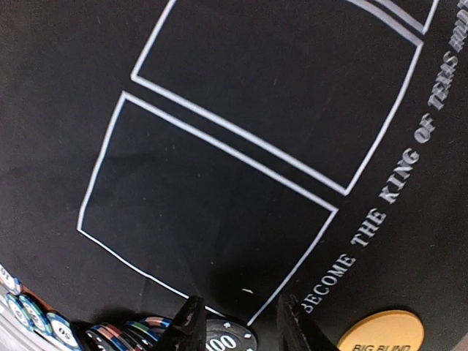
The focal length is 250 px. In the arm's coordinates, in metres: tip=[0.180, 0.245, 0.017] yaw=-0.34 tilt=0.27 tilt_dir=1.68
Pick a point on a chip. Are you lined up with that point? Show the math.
Chip: pixel (224, 334)
Going straight down, the gripper lands at: (243, 297)
Offset right in the picture ≈ -0.009 m
Offset up in the picture ≈ -0.025 m
Picture right, in the arm's axes = (cos(yaw), sin(yaw)) = (cos(-0.34), sin(-0.34)) = (0.943, -0.333)
Picture up, in the arm's axes = (-sin(yaw), cos(yaw)) = (0.333, 0.943)
Move = offset right × picture right + offset up × picture up = -0.009 × (0.943, -0.333) + (-0.025) × (0.333, 0.943) = (-0.017, -0.021) m
Target = tip + move = (0.180, 0.245) + (-0.017, -0.021) = (0.163, 0.224) m
Length of the move = √((-0.017)² + (-0.021)²) = 0.027 m
Lined up (within 0.02 m)? 0.027 ≥ 0.02, so no
